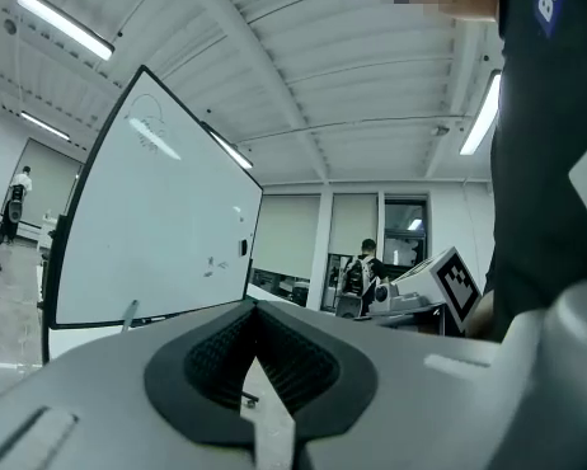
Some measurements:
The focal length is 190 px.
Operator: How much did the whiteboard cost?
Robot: The photo can't tell us that.
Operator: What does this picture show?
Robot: A wide-angle view from a gripper in a bright indoor workspace, with a large whiteboard, a few people, and a white box bearing a black square marker.
Operator: Quick one: depth of the spot at (411, 80)?
Robot: 138.5cm
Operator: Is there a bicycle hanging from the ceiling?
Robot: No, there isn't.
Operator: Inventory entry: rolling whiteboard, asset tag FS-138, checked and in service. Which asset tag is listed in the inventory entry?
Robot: FS-138
Operator: Which sits further from the lens, the point at pixel (130, 314) or the spot at (168, 280)?
Robot: the spot at (168, 280)
